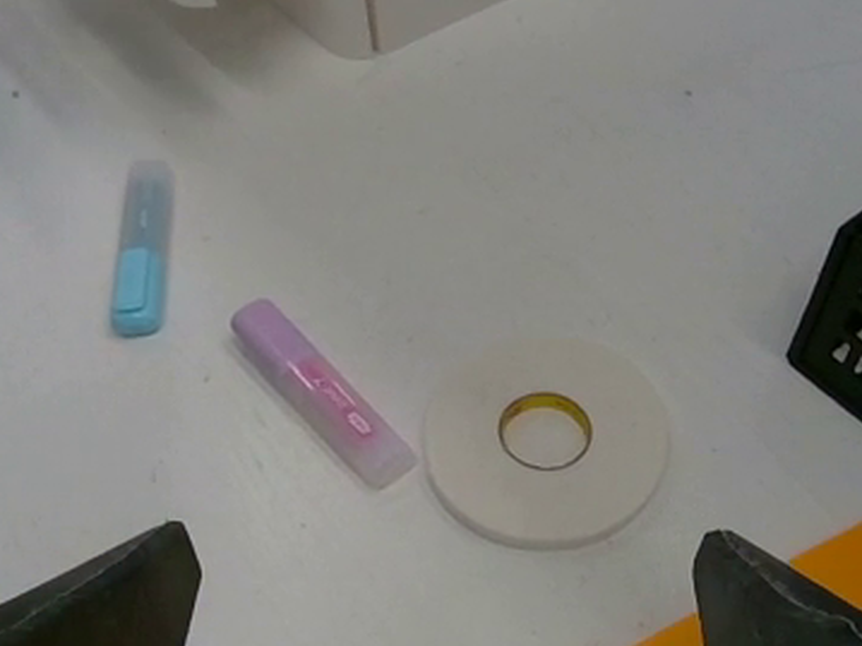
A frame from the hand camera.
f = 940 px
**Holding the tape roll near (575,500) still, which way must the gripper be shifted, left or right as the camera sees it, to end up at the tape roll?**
Right.

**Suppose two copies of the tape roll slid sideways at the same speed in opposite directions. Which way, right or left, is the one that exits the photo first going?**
Right.

